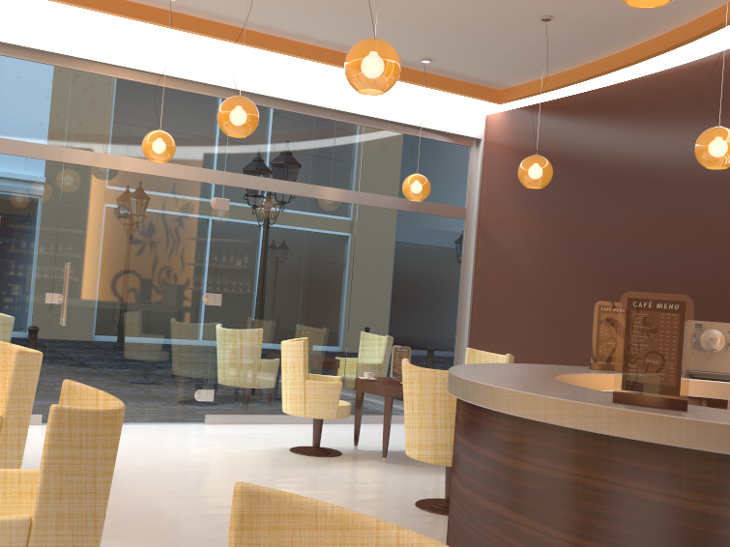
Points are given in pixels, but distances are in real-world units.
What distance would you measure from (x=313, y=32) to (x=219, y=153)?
1.58 metres

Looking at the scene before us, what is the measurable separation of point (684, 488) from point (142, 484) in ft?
13.4

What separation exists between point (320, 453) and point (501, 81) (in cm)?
474

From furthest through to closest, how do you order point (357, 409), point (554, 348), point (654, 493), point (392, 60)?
point (554, 348) → point (357, 409) → point (392, 60) → point (654, 493)

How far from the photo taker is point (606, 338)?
523 cm

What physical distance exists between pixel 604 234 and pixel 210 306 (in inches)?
161

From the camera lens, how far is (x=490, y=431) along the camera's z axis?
3608mm

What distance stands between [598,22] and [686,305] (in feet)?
16.9

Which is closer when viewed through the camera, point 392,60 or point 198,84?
point 392,60

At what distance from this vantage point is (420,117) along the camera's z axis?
10096 millimetres

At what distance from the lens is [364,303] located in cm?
983

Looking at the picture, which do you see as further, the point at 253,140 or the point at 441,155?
the point at 441,155

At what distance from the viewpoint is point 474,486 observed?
3710mm

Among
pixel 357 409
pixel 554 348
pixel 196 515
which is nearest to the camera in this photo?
pixel 196 515

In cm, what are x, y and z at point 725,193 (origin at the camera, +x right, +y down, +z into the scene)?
(304, -67, 735)

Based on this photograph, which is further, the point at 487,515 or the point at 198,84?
the point at 198,84

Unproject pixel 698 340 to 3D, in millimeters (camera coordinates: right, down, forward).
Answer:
(1986, 401, 5193)

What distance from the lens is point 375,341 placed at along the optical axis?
9.92 meters

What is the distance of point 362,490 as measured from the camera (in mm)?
6369

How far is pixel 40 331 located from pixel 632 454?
20.9ft

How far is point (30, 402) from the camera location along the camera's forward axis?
4.53 meters

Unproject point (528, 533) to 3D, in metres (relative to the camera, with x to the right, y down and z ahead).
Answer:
(0.63, 1.00, 3.33)

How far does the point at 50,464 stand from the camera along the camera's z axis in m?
2.55
